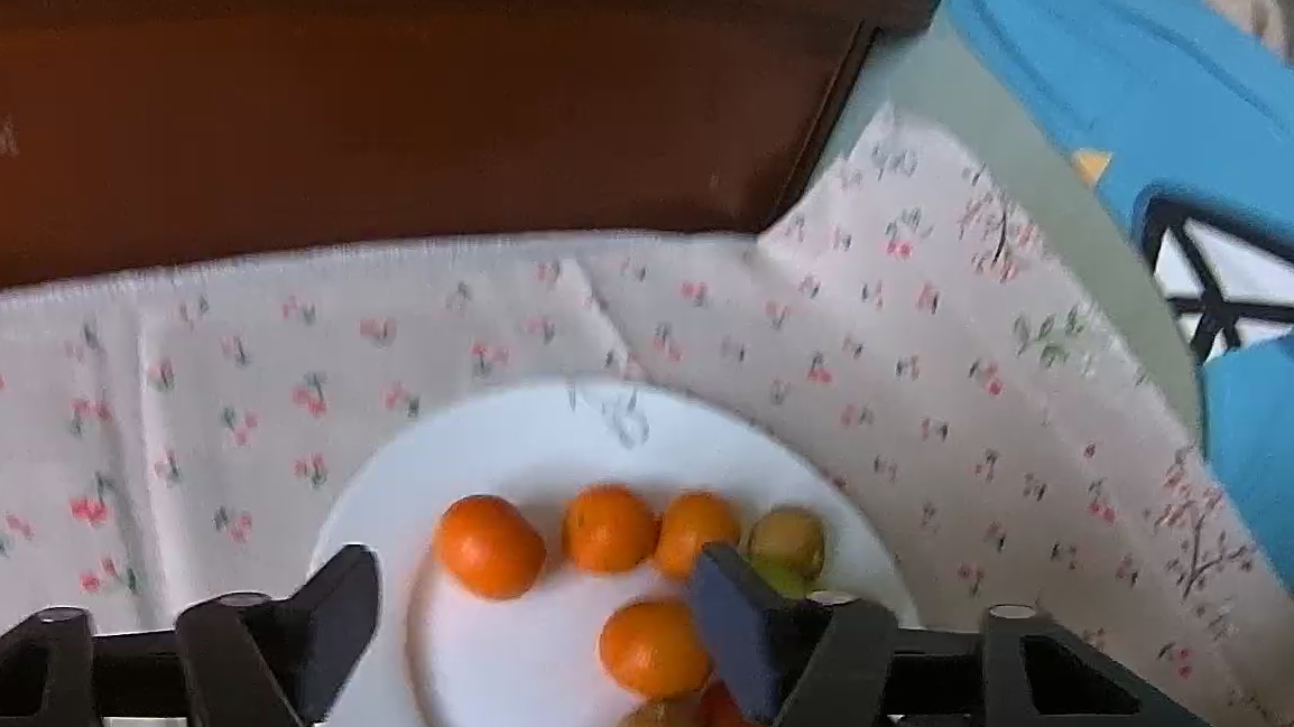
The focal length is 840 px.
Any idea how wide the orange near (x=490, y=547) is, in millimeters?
About 32 mm.
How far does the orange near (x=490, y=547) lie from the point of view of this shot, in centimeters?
About 23.2 cm.
